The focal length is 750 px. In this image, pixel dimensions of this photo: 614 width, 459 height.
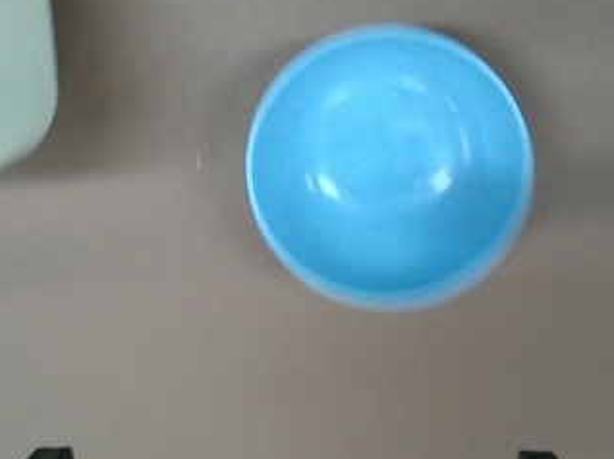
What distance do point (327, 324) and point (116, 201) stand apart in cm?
13.9

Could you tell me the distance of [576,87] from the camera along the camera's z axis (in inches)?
15.14

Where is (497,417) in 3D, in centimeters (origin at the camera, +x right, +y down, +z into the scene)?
(11.5, 11.3, 44.8)

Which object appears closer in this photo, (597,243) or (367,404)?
(597,243)

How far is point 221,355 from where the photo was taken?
1.476 feet

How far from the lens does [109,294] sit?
0.44m

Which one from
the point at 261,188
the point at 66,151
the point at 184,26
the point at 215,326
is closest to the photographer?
the point at 261,188

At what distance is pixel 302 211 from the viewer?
382 mm

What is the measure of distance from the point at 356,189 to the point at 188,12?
0.416ft

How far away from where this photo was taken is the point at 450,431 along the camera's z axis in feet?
1.49

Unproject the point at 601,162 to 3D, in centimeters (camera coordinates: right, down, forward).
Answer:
(15.9, -3.6, 39.6)

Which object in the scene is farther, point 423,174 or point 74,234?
point 74,234

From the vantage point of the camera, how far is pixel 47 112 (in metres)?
0.38

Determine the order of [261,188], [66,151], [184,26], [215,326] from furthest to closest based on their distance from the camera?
1. [215,326]
2. [66,151]
3. [184,26]
4. [261,188]

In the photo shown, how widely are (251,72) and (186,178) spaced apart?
7.0 cm

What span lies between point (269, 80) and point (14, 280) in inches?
7.56

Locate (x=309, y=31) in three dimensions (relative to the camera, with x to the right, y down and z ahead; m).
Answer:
(0.002, -0.103, 0.388)

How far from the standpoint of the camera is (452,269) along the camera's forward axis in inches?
14.73

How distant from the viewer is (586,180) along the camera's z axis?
39.9 centimetres

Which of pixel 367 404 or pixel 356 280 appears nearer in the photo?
pixel 356 280

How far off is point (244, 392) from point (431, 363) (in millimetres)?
114

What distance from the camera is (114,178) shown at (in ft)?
1.38

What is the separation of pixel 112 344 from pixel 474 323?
214 millimetres
